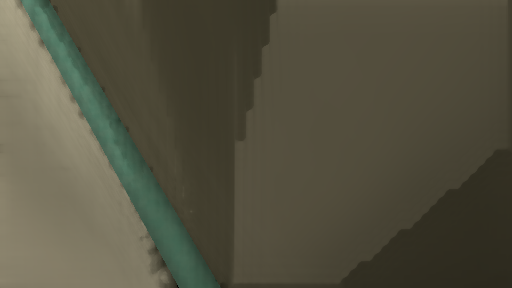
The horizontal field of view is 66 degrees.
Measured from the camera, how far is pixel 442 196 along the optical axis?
123 mm

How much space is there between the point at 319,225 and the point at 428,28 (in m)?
0.15

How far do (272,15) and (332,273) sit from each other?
0.538 feet

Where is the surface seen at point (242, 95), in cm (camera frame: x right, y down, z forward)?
(-0.8, -2.8, 23.2)

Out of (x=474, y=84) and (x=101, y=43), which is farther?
(x=101, y=43)

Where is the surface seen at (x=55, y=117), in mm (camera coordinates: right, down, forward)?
(-141, -19, 278)

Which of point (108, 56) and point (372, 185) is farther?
point (108, 56)

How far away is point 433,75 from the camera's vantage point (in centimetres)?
10.3

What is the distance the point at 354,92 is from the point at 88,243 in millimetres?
106

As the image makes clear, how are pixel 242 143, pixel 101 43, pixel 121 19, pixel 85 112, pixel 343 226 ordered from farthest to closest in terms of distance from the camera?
pixel 85 112, pixel 101 43, pixel 121 19, pixel 242 143, pixel 343 226

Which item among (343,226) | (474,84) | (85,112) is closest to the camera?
(474,84)

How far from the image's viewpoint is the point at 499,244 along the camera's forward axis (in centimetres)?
11.2

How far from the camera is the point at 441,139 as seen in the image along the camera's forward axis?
0.11 metres

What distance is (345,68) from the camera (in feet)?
0.44

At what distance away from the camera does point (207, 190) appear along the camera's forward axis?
508mm

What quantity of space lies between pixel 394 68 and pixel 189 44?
18.6 centimetres

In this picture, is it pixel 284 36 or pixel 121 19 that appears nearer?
pixel 284 36

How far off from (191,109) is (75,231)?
244 mm

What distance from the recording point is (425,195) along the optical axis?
0.13 metres

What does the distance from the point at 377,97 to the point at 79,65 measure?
1589 mm

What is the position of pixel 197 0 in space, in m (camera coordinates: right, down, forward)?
(-0.032, -0.080, 0.220)

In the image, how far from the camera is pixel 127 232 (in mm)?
347

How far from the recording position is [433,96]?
10.7cm
